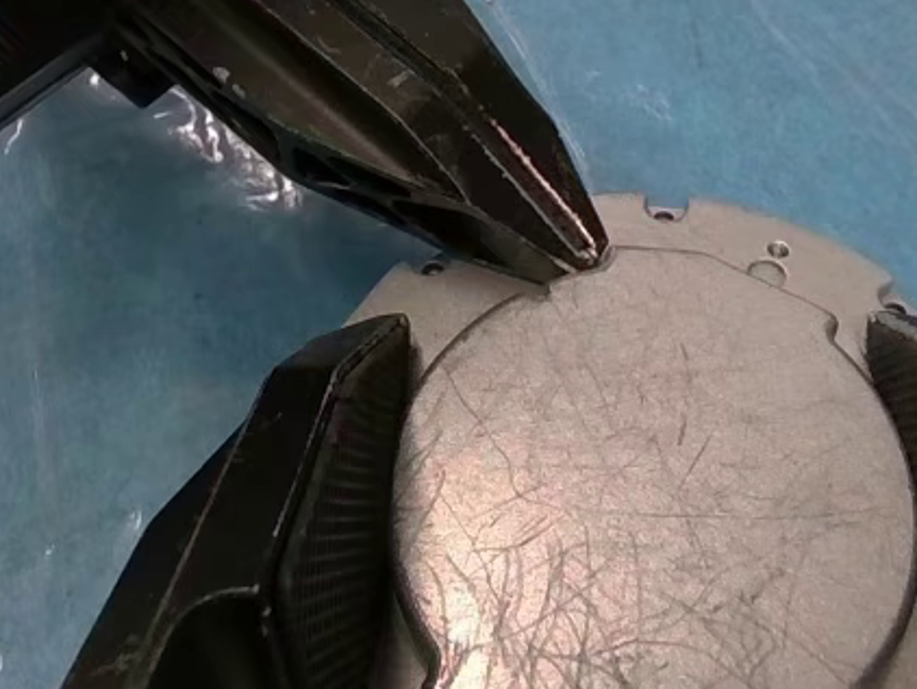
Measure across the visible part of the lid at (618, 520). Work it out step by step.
Physical size ≈ 5.0 cm
Edges: (405, 581), (896, 442)
Size in the image = √((896 - 405)² + (581 - 442)²) = 510 px
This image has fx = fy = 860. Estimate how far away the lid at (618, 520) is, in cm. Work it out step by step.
Distance from the camera = focal length × physical size / size in the image = 860 × 5.0 / 510 = 8.4 cm
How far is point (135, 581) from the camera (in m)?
0.062
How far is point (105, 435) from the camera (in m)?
0.134
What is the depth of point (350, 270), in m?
0.150
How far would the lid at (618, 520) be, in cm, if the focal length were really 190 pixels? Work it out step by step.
Distance from the camera = focal length × physical size / size in the image = 190 × 5.0 / 510 = 1.9 cm
